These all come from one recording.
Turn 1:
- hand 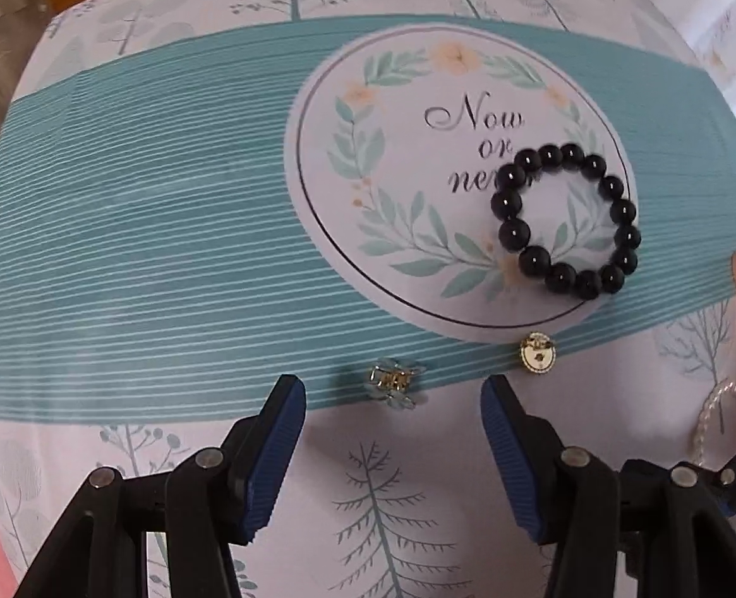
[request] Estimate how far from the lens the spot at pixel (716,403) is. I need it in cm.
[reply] 16.1 centimetres
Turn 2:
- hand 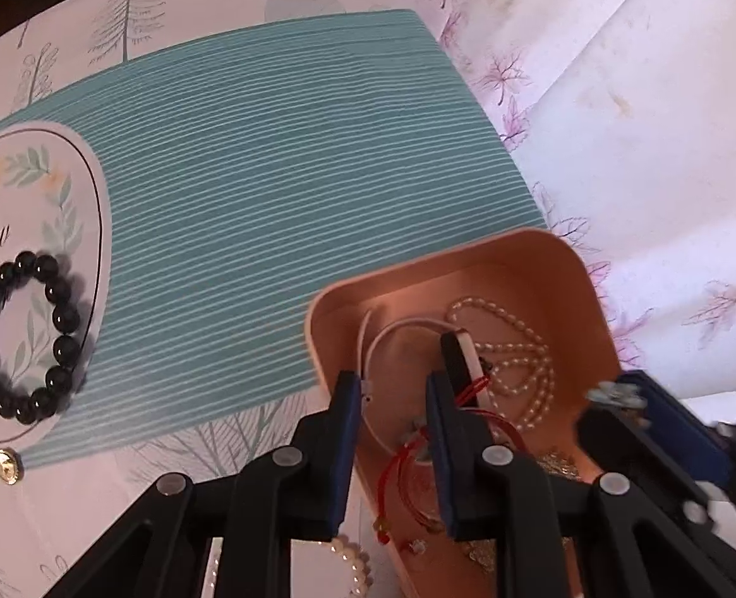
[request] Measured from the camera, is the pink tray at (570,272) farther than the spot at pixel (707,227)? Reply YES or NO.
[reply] NO
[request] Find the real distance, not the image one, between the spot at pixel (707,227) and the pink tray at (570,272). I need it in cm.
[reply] 18.1 centimetres
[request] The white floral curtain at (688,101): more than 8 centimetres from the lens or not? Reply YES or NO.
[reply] YES
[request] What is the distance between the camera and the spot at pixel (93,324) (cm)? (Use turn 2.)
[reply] 15.5 centimetres
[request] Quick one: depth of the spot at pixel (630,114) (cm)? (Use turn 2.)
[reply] 20.9 centimetres
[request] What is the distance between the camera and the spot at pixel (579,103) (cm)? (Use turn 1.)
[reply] 20.2 centimetres
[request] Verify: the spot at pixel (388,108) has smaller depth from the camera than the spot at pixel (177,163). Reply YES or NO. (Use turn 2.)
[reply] NO
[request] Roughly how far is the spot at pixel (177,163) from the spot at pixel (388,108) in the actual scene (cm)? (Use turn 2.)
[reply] 12.4 centimetres
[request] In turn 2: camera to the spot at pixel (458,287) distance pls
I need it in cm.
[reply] 19.1 centimetres
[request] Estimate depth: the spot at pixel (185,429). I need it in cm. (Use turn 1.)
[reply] 14.6 centimetres
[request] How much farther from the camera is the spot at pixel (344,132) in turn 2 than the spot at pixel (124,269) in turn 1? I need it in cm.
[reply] 4.2 centimetres
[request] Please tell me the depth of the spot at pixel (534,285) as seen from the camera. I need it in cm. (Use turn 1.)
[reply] 17.0 centimetres
